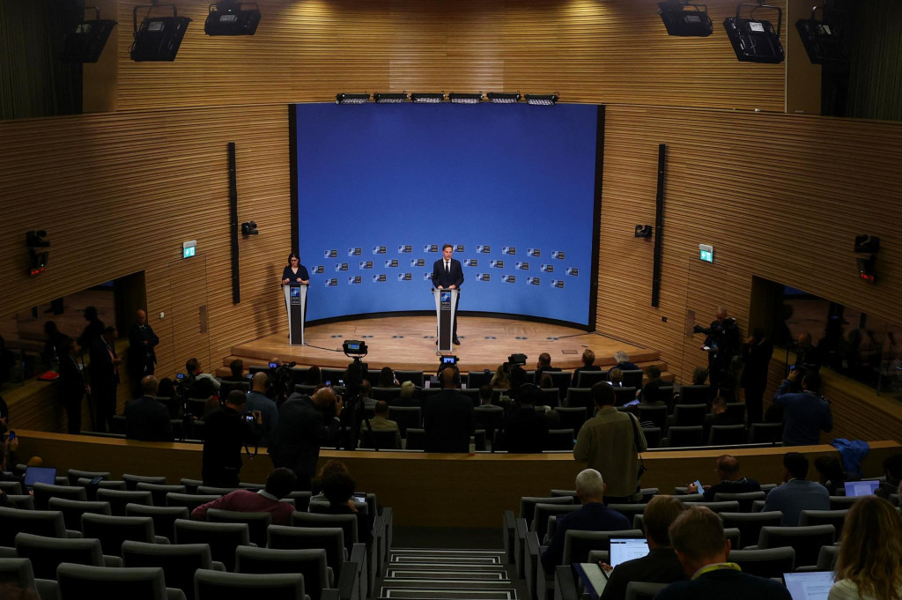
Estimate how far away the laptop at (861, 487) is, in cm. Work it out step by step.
Endpoints: (844, 490), (878, 487)
Physical size: about 23.5 cm
Size in the image = sqrt((878 - 844)^2 + (490 - 487)^2) = 34 px
Focal length: about 900 px
Distance from the camera = focal length * physical size / size in the image = 900 * 23.5 / 34 = 622.1 cm
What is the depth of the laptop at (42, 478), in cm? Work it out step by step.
Endpoints: (24, 476), (56, 477)
Physical size: about 24.4 cm
Size in the image = sqrt((56 - 24)^2 + (477 - 476)^2) = 32 px
Distance from the camera = focal length * physical size / size in the image = 900 * 24.4 / 32 = 686.2 cm
